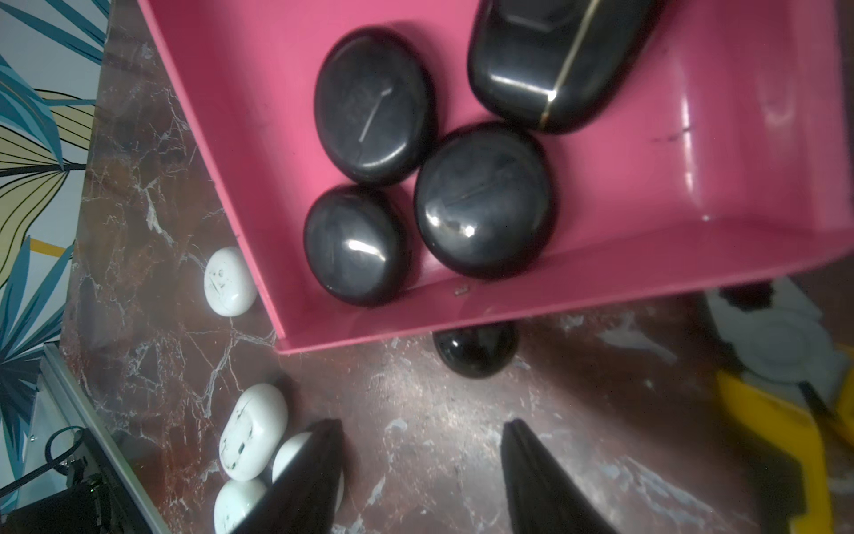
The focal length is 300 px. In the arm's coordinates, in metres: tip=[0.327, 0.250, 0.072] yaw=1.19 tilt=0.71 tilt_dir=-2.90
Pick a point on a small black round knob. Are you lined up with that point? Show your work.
Small black round knob: pixel (476, 349)
Spot straight below the gripper: (476, 383)
Offset right in the picture ≈ 0.015 m
Offset up in the picture ≈ 0.023 m
Picture right, in the arm's axes = (cos(yaw), sin(yaw)) = (cos(1.19), sin(1.19)) = (0.372, 0.928)
Picture up, in the arm's axes = (-sin(yaw), cos(yaw)) = (-0.928, 0.372)
Move = offset right × picture right + offset up × picture up = 0.015 × (0.372, 0.928) + 0.023 × (-0.928, 0.372) = (-0.016, 0.022) m
Target = tip + move = (0.327, 0.250) + (-0.016, 0.022) = (0.311, 0.272) m
Distance to move = √((-0.016)² + 0.022²) = 0.027 m
Lined up (within 0.02 m)? 0.027 ≥ 0.02, so no
